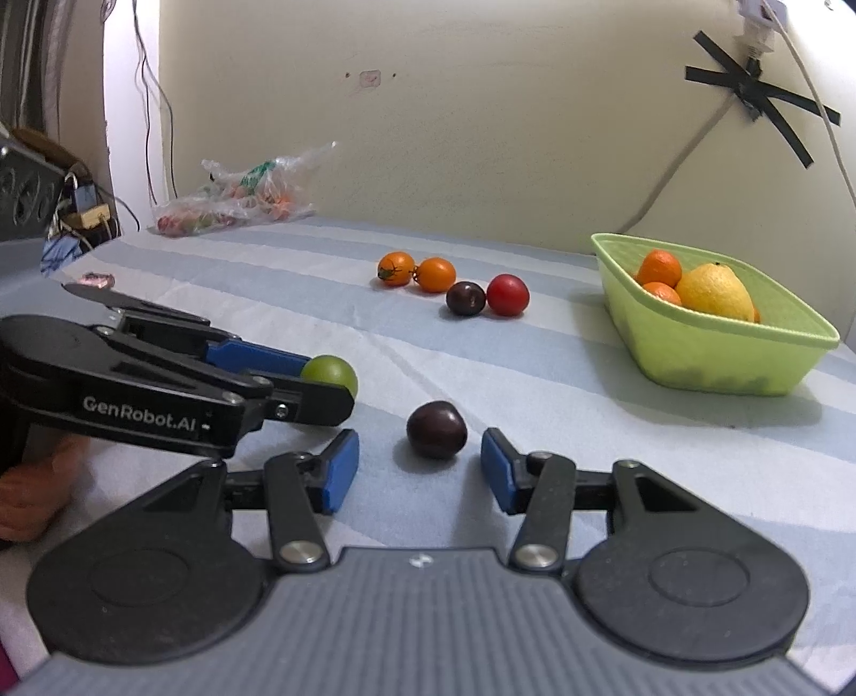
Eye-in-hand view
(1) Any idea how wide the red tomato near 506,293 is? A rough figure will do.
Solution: 29mm
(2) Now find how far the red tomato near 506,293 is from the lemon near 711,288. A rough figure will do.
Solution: 140mm
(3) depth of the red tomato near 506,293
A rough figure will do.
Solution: 267mm
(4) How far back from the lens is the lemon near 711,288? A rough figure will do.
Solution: 199mm
